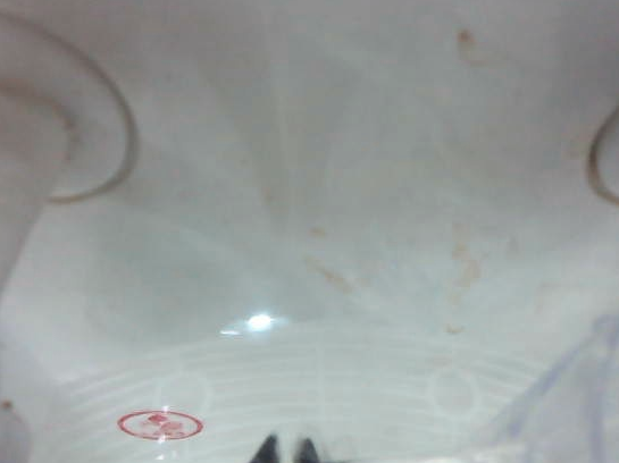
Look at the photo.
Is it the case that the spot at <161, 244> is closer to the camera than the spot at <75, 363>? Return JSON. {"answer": true}
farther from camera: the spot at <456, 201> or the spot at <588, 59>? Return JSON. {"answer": "spot at <456, 201>"}
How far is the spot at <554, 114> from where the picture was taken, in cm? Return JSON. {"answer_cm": 7.6}
